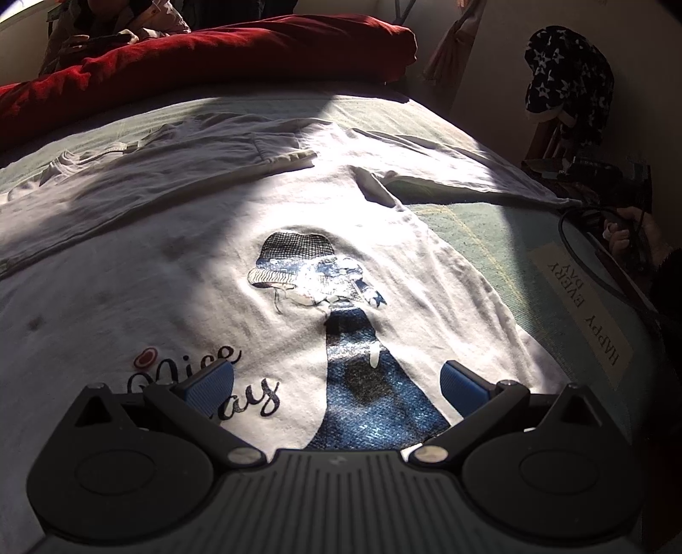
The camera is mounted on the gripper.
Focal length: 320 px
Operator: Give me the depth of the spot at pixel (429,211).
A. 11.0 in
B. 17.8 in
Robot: A
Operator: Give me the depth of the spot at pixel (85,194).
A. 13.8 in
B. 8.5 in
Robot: B
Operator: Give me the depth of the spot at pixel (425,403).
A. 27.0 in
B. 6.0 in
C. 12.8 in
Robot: B
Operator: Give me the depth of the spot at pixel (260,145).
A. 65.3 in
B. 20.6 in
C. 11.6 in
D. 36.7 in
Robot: C
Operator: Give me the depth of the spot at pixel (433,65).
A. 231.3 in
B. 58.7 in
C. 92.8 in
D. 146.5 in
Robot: B
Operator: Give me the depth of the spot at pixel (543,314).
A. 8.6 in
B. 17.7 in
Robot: A
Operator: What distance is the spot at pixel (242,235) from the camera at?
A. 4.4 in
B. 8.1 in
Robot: B
